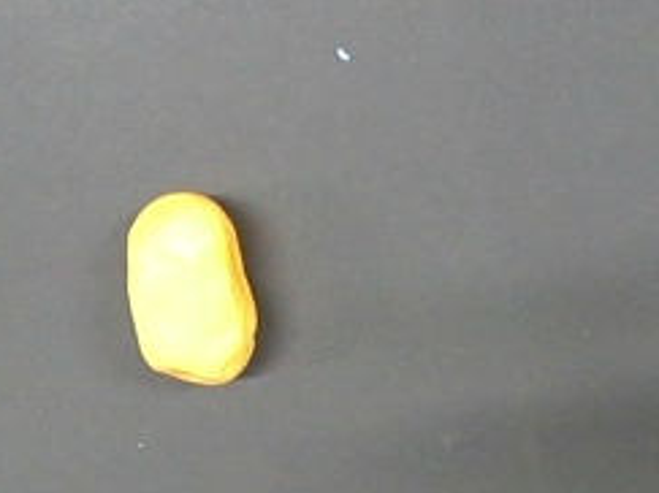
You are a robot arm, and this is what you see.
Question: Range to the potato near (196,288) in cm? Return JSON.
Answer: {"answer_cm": 48.2}

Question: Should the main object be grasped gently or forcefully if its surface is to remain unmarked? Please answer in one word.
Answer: Gently

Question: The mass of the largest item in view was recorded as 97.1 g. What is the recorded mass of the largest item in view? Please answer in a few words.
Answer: 97.1 g

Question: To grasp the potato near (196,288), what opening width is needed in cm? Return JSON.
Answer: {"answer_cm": 5.9}

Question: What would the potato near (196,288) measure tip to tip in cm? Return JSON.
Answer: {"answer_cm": 8.9}

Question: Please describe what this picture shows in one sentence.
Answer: The picture shows a yellow-orange, rounded, lumpy object lying on a plain dark grey surface, with a tiny white speck near the top.

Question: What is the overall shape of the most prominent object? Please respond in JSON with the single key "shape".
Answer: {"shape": "elongated and rounded"}

